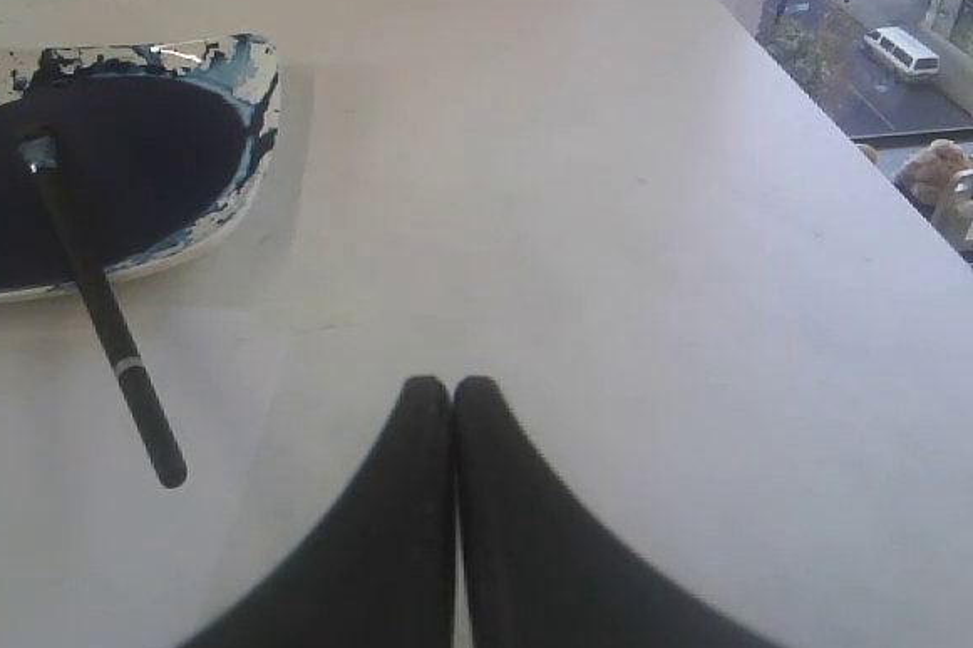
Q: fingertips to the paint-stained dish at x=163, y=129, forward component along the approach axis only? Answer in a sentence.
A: The remaining forward travel before the fingers are even with the paint-stained dish at x=163, y=129 is 36 centimeters.
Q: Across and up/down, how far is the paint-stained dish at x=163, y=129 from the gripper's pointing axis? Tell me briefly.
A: It's 15 centimeters to the left and 4 centimeters down.
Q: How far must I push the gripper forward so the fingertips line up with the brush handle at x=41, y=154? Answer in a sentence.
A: Projected onto the approach axis, the distance from the fingertips to the brush handle at x=41, y=154 comes to 33 centimeters.
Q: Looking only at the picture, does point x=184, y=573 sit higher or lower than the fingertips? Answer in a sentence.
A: In the picture, point x=184, y=573 appears lower than the fingertips.
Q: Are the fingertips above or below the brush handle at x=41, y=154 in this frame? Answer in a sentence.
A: The fingertips appear below the brush handle at x=41, y=154 in the frame.
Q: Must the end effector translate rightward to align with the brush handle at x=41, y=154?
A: no
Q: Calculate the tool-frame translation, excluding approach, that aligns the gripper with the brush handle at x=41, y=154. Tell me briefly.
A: You'd move 21 centimeters to the left and 5 centimeters down.
